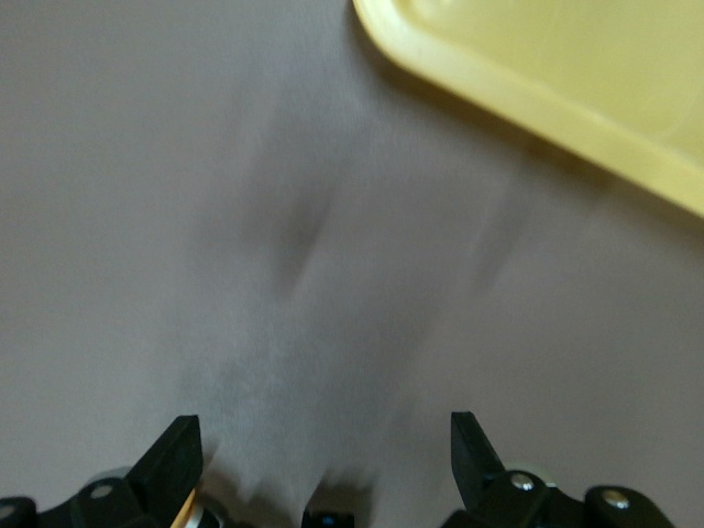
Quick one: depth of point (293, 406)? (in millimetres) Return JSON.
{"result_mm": 221}

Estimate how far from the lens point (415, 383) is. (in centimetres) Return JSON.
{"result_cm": 21.7}

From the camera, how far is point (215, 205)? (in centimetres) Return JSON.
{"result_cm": 19.5}

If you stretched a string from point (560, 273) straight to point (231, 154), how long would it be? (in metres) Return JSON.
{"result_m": 0.162}

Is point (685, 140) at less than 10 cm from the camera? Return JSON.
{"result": false}

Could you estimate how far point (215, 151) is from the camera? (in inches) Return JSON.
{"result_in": 7.4}

